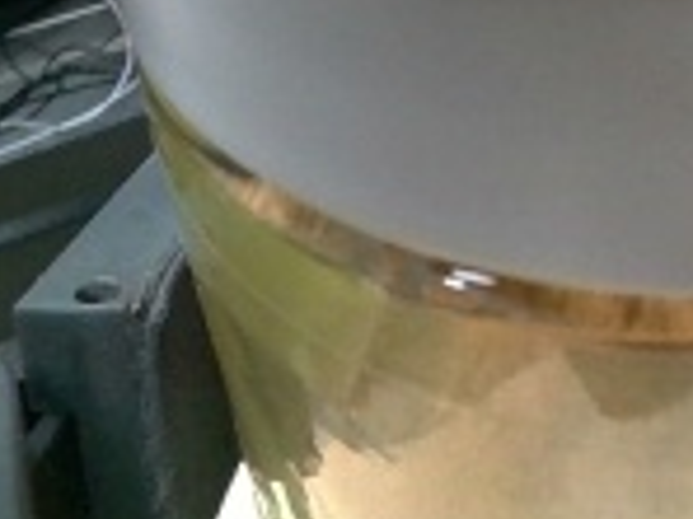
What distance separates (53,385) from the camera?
7.9cm

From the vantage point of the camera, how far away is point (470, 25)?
45 millimetres

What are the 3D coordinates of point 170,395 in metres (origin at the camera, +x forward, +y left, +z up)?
(0.081, 0.013, -0.010)

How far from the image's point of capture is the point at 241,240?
2.51 inches

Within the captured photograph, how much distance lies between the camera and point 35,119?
82.96 inches

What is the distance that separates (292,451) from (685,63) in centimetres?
4.4

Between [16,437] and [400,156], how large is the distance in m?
0.033

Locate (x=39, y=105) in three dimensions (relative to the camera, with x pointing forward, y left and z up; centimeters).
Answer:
(214.6, 61.2, 31.8)

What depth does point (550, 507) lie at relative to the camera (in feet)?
0.213

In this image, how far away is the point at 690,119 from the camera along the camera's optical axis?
45 millimetres

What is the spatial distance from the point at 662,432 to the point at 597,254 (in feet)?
0.042

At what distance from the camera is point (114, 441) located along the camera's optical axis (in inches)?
3.15

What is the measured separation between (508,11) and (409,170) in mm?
12

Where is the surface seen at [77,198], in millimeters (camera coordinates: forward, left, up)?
(237, 59, 14)

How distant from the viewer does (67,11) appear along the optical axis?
2.230 metres

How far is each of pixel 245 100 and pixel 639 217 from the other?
22 millimetres

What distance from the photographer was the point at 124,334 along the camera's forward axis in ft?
0.251
